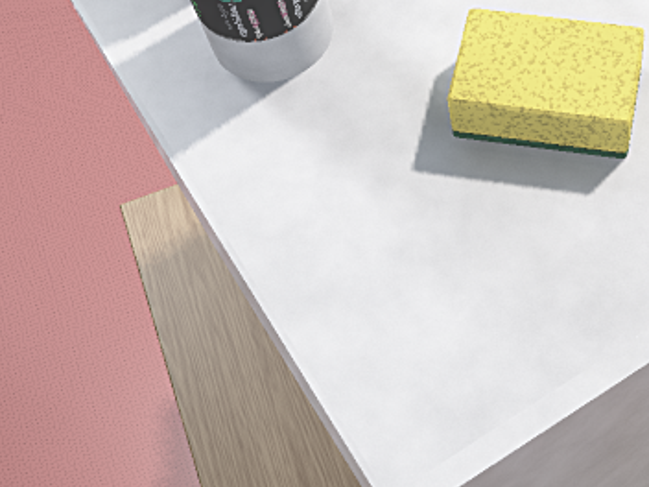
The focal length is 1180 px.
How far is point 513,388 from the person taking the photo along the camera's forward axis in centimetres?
60.5

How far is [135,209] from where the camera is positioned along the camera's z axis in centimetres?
123.6

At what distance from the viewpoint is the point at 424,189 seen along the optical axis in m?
0.669

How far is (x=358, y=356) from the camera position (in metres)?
0.630

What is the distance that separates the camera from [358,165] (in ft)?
2.244

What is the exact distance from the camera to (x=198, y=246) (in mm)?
1203

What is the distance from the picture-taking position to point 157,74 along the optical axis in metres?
0.739

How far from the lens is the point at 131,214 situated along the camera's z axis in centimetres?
123.4

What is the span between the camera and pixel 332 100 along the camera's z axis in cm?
70.8
